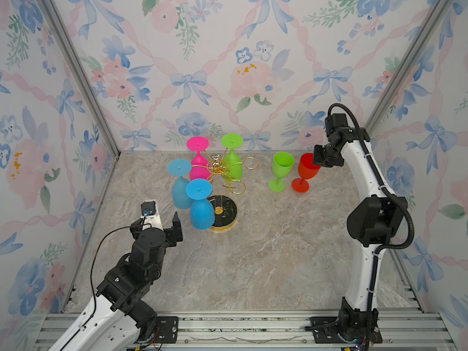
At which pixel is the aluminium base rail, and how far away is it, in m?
(249, 337), 0.747 m
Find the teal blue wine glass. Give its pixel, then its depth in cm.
(180, 168), 77.3 cm
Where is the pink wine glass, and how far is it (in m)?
(200, 168), 0.775 m
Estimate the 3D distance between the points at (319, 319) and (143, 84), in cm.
104.7
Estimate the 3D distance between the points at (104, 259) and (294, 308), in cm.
67.3
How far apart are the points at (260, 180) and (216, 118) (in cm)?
34.3
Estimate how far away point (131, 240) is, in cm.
94.4
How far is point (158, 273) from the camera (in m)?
0.576
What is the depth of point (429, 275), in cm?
82.8
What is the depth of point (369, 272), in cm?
62.6
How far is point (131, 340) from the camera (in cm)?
62.6
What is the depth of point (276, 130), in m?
1.171
